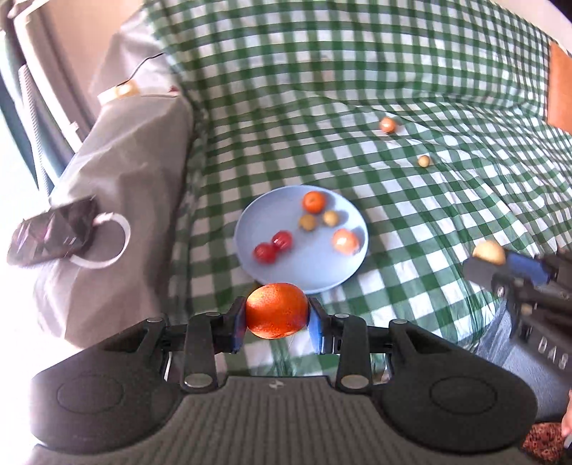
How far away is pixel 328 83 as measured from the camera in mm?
600

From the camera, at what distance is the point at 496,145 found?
0.513 meters

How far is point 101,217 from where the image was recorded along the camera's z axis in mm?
247

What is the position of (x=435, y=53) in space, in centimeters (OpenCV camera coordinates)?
(44.9, -52.9, 52.0)

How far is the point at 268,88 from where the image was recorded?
23.26 inches

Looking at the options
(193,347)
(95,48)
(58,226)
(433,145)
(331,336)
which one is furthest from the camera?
(95,48)

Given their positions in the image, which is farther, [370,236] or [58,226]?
[370,236]

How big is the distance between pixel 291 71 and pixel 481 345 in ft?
2.299

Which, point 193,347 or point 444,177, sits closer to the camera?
point 193,347

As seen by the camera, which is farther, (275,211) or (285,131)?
(285,131)

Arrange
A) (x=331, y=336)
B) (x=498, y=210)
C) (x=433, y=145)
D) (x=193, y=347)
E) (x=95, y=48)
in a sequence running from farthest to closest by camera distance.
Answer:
(x=95, y=48), (x=433, y=145), (x=498, y=210), (x=331, y=336), (x=193, y=347)

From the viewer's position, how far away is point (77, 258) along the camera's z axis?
0.227 m

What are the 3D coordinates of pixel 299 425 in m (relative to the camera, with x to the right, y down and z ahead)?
(0.004, 0.039, 0.045)

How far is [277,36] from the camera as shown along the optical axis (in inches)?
20.06

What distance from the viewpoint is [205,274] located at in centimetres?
37.9

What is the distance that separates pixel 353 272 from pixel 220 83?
0.541m

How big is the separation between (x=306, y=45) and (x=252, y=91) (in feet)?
0.608

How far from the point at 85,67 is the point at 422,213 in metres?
1.112

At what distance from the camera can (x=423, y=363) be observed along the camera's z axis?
6.2cm

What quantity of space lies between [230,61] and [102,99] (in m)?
0.327

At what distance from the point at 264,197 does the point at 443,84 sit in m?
0.662

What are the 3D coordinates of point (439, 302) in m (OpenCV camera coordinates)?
(0.231, 0.090, 0.325)

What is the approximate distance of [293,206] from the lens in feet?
1.426
